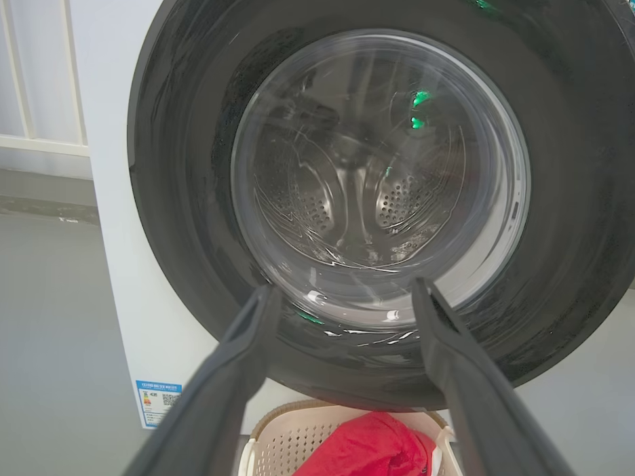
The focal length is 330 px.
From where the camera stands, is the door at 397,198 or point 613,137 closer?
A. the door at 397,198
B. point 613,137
B
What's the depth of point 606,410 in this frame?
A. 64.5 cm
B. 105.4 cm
A
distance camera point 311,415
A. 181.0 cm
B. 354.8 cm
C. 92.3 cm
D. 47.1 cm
D
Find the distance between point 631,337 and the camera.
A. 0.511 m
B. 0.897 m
B
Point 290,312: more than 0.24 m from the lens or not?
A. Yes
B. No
A
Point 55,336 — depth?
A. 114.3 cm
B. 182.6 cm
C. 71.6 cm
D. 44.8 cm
C
